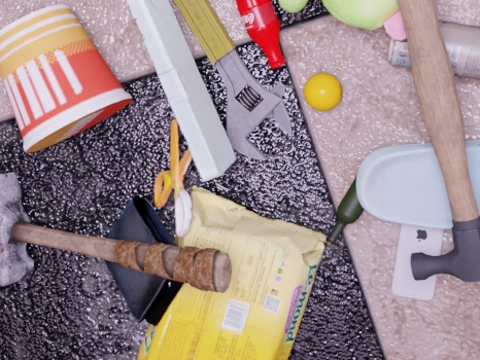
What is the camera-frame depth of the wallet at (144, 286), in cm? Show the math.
Opposite edges: (135, 196), (156, 323)
Real size across the view ≈ 13.9 cm
Size in pixels = √((156 - 135)² + (323 - 196)²) = 129 px
Focal length ≈ 950 px
Depth = focal length · real size / size in pixels = 950 · 13.9 / 129 = 102.4 cm
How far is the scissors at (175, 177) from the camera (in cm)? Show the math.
Opposite edges: (178, 127), (176, 233)
Real size across the view ≈ 11.2 cm
Size in pixels = √((178 - 176)² + (233 - 127)²) = 106 px
Depth = focal length · real size / size in pixels = 950 · 11.2 / 106 = 100.4 cm
